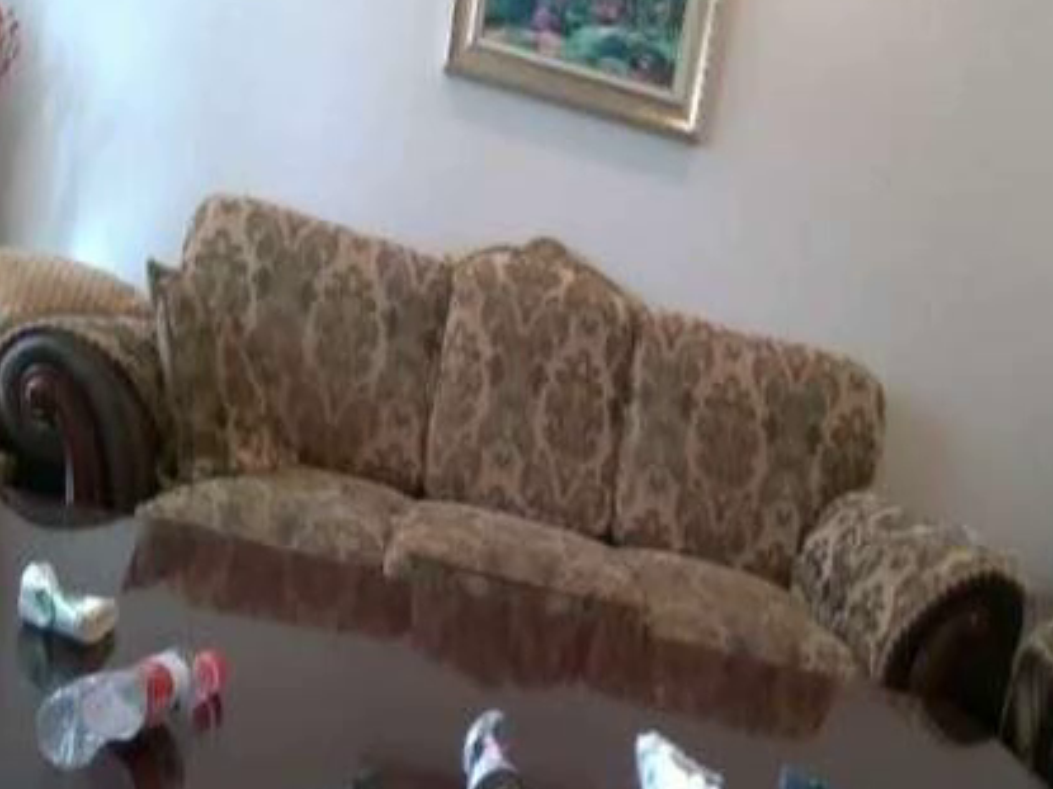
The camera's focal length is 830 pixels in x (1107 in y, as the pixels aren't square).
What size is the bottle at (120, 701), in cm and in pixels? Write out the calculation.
True size ≈ 18.7 cm
Opposite edges: (40, 744), (213, 653)
Size in the image = √((213 − 40)² + (744 − 653)²) = 195 px
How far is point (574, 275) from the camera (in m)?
2.408
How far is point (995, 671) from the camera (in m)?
1.842
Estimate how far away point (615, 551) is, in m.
2.235
